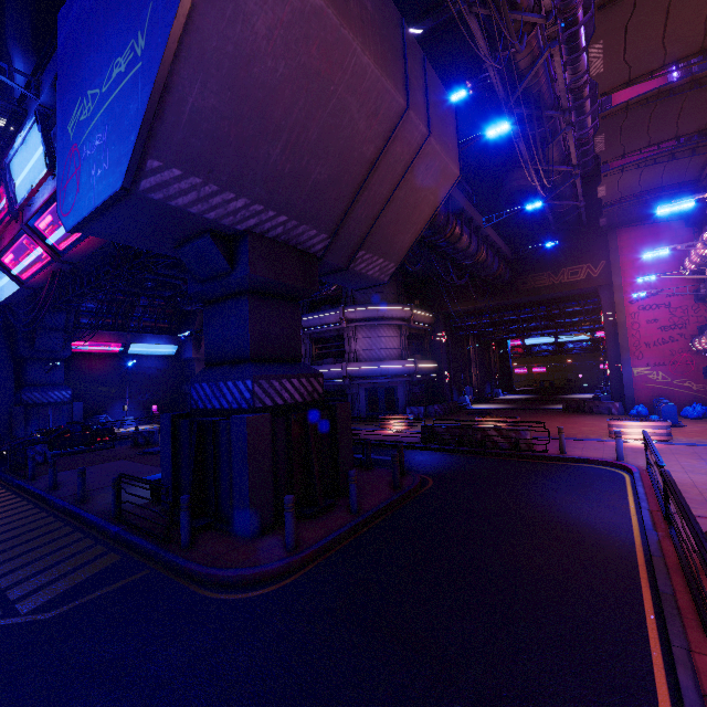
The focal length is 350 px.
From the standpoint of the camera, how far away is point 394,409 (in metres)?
29.4

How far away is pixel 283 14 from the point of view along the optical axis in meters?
6.67

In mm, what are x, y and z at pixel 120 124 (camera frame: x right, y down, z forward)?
(-4530, -4466, 6887)

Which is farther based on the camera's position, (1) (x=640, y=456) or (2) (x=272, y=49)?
(1) (x=640, y=456)

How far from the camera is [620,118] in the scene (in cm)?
1334

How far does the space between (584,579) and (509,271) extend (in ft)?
86.3

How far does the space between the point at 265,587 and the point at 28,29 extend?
56084 mm

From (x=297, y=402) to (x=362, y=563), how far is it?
4.56 m

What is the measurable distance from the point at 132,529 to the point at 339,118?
37.5 ft

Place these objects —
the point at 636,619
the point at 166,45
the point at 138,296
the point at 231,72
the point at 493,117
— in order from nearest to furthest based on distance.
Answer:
the point at 636,619, the point at 166,45, the point at 231,72, the point at 493,117, the point at 138,296

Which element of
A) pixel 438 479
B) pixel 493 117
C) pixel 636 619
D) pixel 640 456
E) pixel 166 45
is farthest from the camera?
pixel 493 117

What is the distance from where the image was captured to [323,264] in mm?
12211

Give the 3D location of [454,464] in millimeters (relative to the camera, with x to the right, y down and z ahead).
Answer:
(4019, 4414, 14055)

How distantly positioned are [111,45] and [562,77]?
14.4m

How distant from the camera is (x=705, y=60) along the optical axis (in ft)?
34.5

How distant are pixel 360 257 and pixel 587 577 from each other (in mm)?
10658

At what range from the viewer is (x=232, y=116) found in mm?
7262

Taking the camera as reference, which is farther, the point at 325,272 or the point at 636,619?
the point at 325,272

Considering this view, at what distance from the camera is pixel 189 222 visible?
8547mm

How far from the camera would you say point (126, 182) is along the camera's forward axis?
6816 millimetres

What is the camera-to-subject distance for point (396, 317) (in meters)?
28.9

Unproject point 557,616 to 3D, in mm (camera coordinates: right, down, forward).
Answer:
(2980, 3852, 5168)

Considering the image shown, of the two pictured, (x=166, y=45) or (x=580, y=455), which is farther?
(x=580, y=455)
